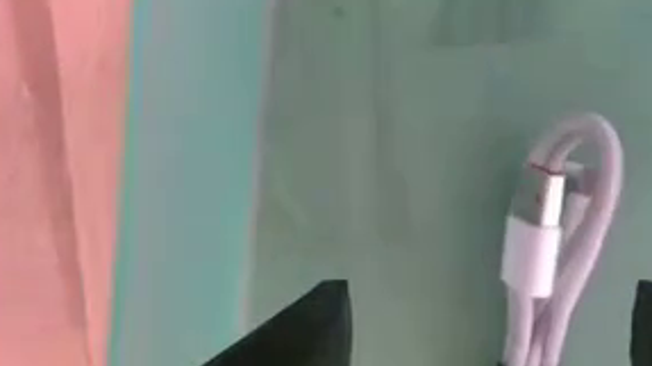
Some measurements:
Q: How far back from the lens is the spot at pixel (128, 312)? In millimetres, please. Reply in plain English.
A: Close to 202 mm.
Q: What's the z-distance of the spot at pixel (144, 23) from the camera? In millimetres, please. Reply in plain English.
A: I'd say 202 mm.
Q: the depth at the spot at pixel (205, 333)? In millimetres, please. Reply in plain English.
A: I'd estimate 199 mm.
